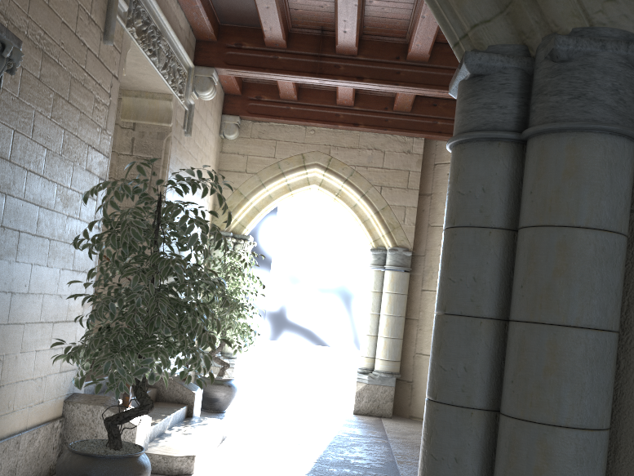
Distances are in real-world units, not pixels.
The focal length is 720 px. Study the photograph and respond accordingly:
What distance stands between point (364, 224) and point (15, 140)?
497 cm

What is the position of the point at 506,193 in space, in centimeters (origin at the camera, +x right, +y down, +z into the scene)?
(49, -11, 186)

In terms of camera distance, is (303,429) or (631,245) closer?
(631,245)

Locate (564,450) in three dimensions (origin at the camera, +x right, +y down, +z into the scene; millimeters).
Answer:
(568, 487, 1634)

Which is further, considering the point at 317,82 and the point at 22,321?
the point at 317,82

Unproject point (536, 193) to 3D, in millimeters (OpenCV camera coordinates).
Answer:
(532, -106, 1760)

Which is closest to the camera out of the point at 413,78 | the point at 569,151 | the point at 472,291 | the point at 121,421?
the point at 569,151

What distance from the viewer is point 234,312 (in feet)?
21.0

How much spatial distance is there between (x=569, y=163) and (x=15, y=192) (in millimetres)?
2363

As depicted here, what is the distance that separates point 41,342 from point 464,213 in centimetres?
245

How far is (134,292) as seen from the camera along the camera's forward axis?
311 centimetres

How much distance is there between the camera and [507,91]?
1886 millimetres

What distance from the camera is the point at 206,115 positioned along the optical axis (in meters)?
6.83

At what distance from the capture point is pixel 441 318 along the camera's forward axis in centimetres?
191

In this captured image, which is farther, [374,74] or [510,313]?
[374,74]

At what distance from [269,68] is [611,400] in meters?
4.87

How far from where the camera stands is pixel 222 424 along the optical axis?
526cm

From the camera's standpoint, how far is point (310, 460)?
4.85m

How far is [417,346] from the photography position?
7.56 m

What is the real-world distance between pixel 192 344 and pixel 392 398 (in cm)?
454

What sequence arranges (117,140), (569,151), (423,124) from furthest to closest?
(423,124) > (117,140) > (569,151)

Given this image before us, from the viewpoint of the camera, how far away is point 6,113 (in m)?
2.99

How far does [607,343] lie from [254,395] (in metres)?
6.63
